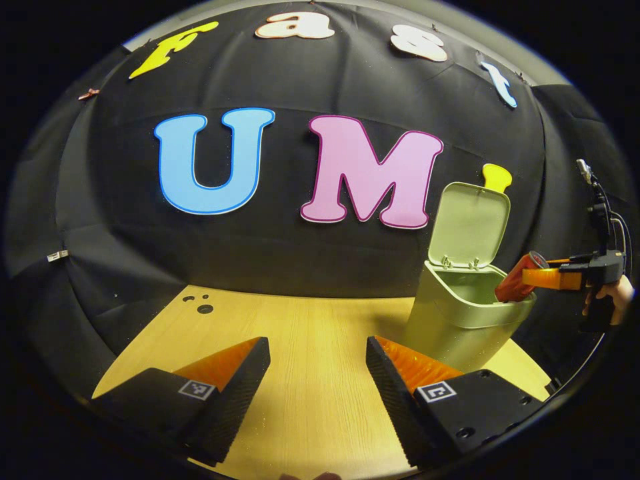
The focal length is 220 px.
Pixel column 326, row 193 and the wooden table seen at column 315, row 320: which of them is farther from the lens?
wooden table seen at column 315, row 320

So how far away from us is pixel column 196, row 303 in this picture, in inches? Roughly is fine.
23

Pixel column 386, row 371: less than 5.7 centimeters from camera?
No.

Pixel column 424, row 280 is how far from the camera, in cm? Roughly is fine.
38

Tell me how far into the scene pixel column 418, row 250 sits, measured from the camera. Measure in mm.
600

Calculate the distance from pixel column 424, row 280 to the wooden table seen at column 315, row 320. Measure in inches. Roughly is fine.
14

